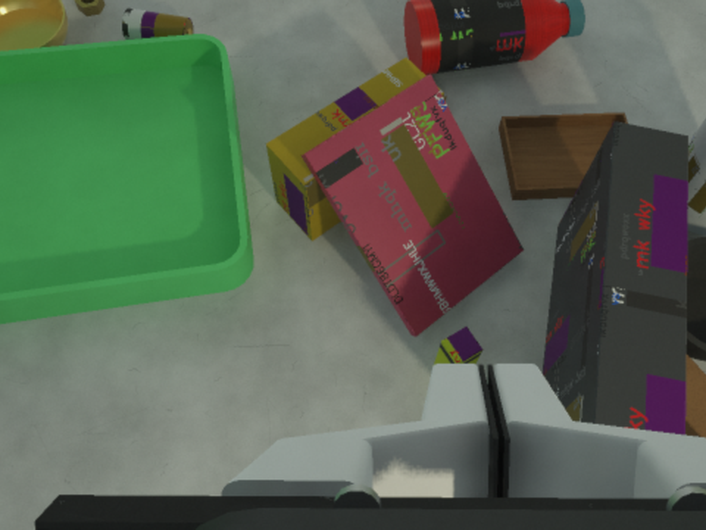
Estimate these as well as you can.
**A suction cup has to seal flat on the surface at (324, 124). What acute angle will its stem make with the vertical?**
0 deg

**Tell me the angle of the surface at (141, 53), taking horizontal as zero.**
90 deg

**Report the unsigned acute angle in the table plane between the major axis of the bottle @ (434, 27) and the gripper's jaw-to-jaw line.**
14 deg

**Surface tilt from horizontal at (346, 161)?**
36 deg

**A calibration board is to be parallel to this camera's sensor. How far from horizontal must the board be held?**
26 deg

